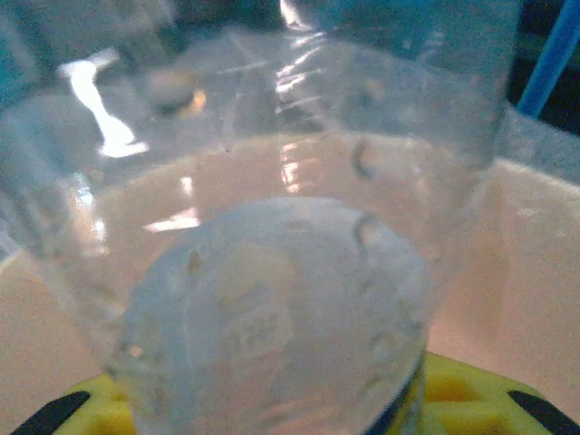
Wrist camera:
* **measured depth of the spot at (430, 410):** 5.7 centimeters.
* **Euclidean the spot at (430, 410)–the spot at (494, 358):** 13.9 centimeters.
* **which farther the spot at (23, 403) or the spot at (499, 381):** The spot at (23, 403).
